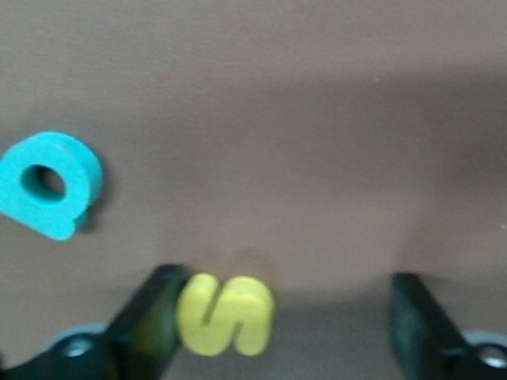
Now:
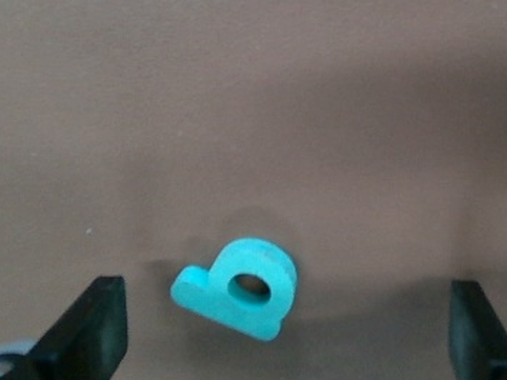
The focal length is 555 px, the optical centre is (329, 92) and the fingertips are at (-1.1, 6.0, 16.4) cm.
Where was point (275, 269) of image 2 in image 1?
[73, 164]
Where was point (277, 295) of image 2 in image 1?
[73, 191]
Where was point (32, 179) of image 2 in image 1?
out of view
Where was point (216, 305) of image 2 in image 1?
[6, 196]
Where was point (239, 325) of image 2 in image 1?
[30, 220]
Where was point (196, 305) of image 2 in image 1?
out of view
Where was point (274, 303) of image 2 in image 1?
[70, 201]
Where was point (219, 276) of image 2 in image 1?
[12, 166]
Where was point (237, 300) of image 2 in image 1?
[30, 195]
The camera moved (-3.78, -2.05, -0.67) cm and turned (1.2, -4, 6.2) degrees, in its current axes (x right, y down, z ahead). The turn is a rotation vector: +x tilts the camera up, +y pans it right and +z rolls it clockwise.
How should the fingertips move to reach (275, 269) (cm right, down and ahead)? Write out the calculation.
Same point in image 1: (73, 164)
Lens distortion: small
With the camera's turn undone = (73, 164) rotated by (-1.2, 4, -6.2) degrees = (127, 198)
Shift in x = 127 - 275 = -148 px
Pixels from centre = 127 - 329 = -202 px
Depth = (focal length * move right - pixels from centre * move ahead) / shift = (555 * (-3.78) - (-202) * (-0.67)) / (-148) = (-2097.9 - 135.34) / (-148) = -2233.24 / (-148) = 15.1 cm
Right of the camera = (x - centre x) * depth / focal length = (275 - 329) * 15.1 / 555 = -1.5 cm
Down from the camera = (y - centre y) * depth / focal length = (269 - 92) * 15.1 / 555 = 4.8 cm
Offset = (right, down, depth) - fingertips = (-1.5, 4.8, 15.1) - (-1.1, 6.0, 16.4) = (-0.4, -1.2, -1.3) cm
Between the fingers? maybe
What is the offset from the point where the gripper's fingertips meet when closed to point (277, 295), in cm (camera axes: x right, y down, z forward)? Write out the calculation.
Same point in image 1: (73, 191)
Lens distortion: small
With the camera's turn undone = (73, 191) rotated by (-1.2, 4, -6.2) degrees = (130, 224)
Shift in x = 130 - 277 = -147 px
Pixels from centre = 130 - 329 = -199 px
Depth = (focal length * move right - pixels from centre * move ahead) / shift = (555 * (-3.78) - (-199) * (-0.67)) / (-147) = (-2097.9 - 133.33) / (-147) = -2231.23 / (-147) = 15.2 cm
Right of the camera = (x - centre x) * depth / focal length = (277 - 329) * 15.2 / 555 = -1.4 cm
Down from the camera = (y - centre y) * depth / focal length = (295 - 92) * 15.2 / 555 = 5.6 cm
Offset = (right, down, depth) - fingertips = (-1.4, 5.6, 15.2) - (-1.1, 6.0, 16.4) = (-0.3, -0.4, -1.2) cm
Between the fingers? yes
